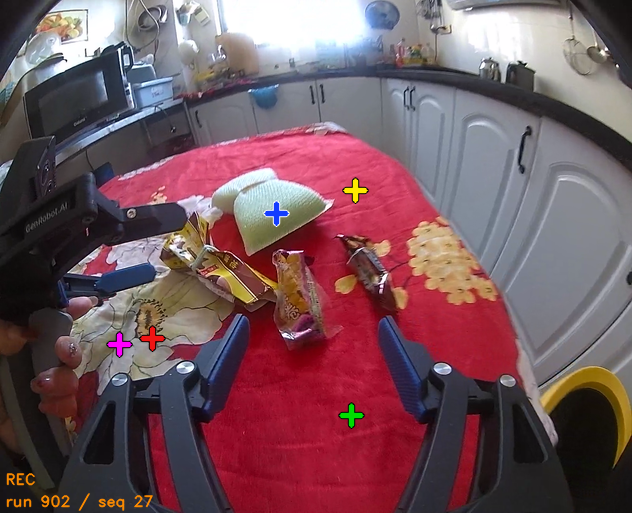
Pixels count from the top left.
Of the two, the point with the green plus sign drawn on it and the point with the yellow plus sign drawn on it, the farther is the point with the yellow plus sign drawn on it.
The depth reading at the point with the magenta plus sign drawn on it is 148 millimeters.
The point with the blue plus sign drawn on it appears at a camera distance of 203 millimeters.
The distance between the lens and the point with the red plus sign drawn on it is 153 millimeters.
